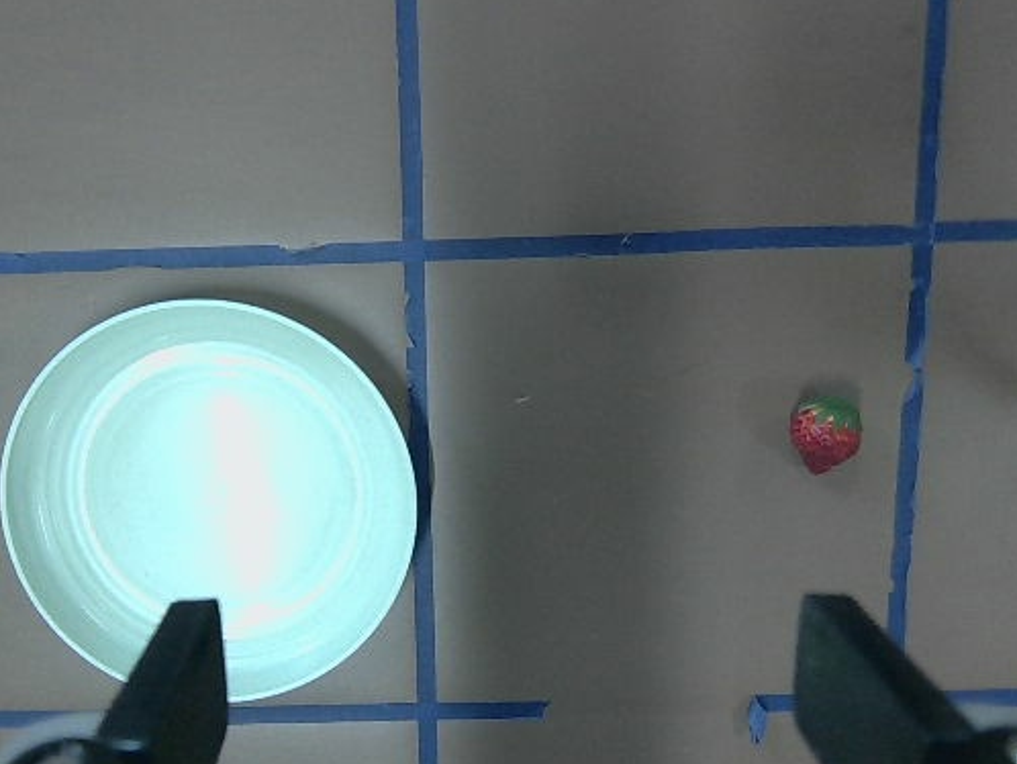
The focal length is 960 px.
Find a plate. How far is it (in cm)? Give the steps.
Pixel: (203, 448)
Edge pixels: (2, 459), (414, 534)
Size in the image = √((414 - 2)² + (534 - 459)²) = 419 px
True size ≈ 19.8 cm
Distance = focal length × true size / size in the image = 960 × 19.8 / 419 = 45.4 cm
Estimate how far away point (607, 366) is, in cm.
45.7
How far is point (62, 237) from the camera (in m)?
0.448
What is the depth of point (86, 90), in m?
0.434
